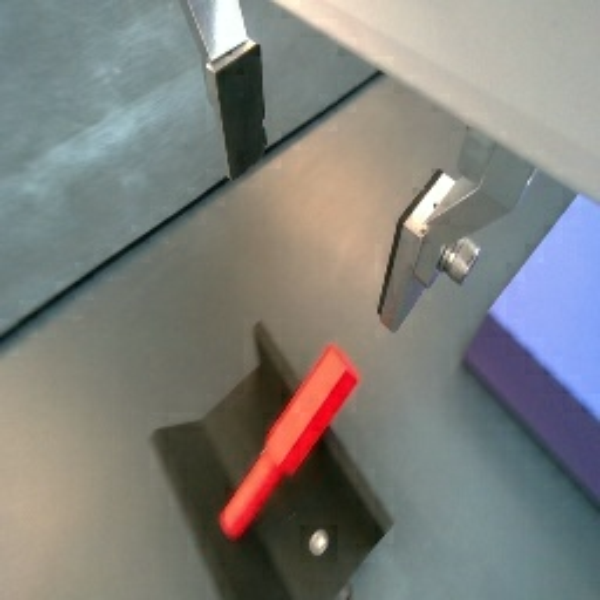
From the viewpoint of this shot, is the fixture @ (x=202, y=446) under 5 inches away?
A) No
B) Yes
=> A
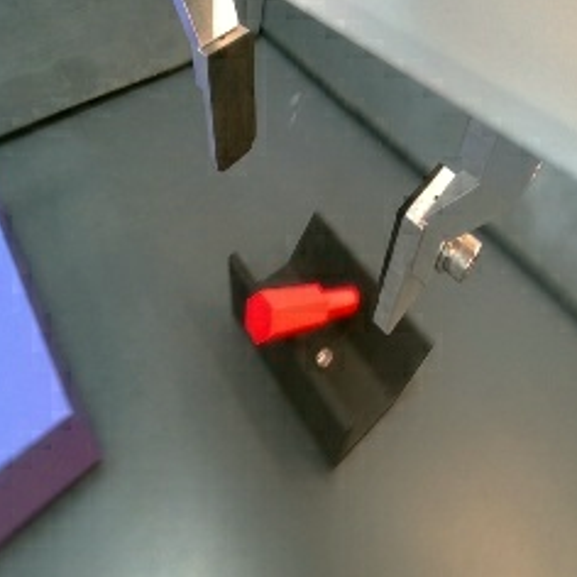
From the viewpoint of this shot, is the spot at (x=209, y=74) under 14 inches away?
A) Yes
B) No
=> A
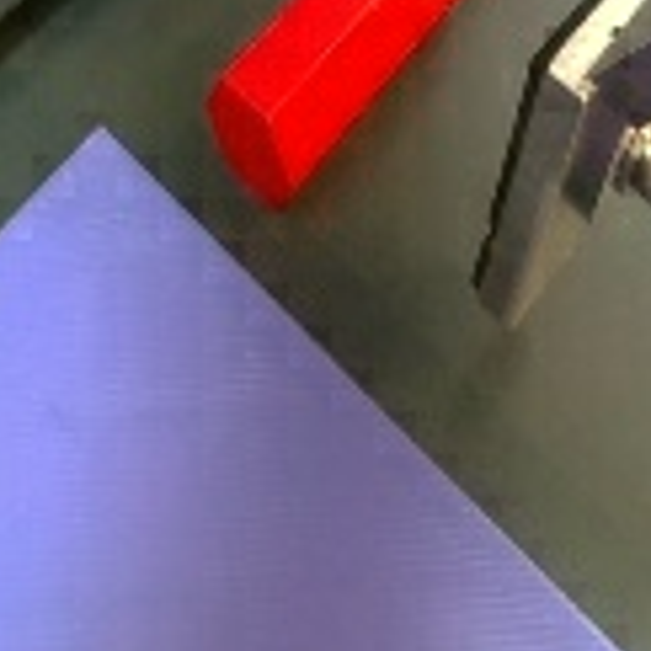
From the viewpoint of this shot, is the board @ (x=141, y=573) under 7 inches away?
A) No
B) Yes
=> B
